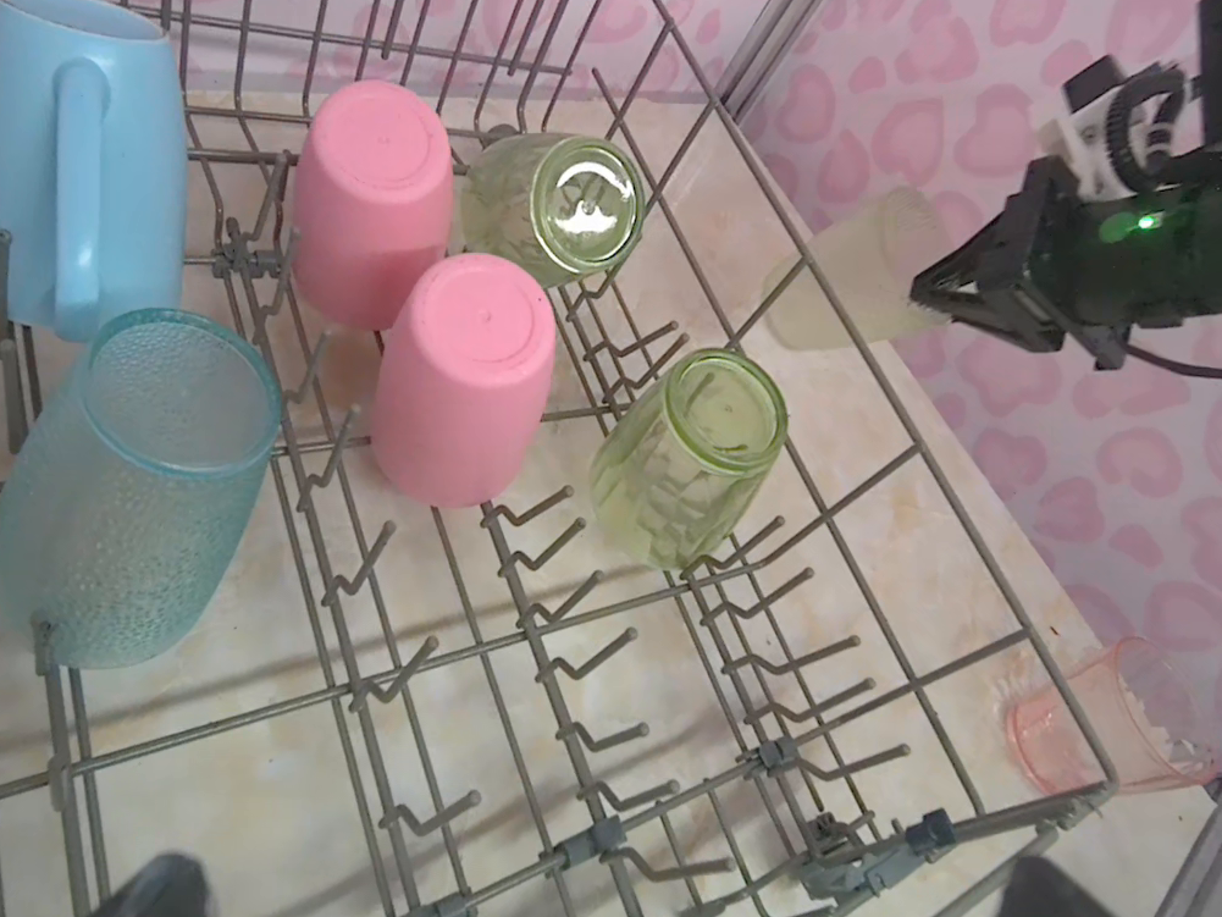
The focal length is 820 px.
Find the true width of the pink tumbler at <465, 366>. Measure in m.
Something like 0.069m.
whats closer to the camera the frosted teal plastic tumbler at <139, 469> or the pink tumbler at <465, 366>
The frosted teal plastic tumbler, I think.
distance from the light-blue mug at <66, 97> to the pink tumbler at <465, 366>? Measure in m.
Approximately 0.160m.
The frosted teal plastic tumbler at <139, 469>: how long? Measure in m.
It's about 0.125m long.
